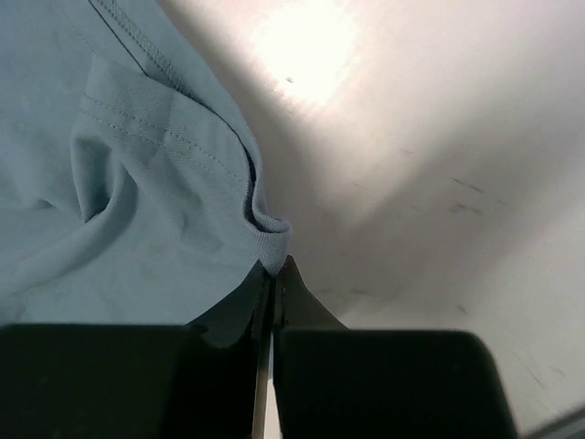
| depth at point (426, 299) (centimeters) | 19.0 |
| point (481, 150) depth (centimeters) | 16.3 |
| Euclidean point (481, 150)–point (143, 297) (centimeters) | 20.3 |
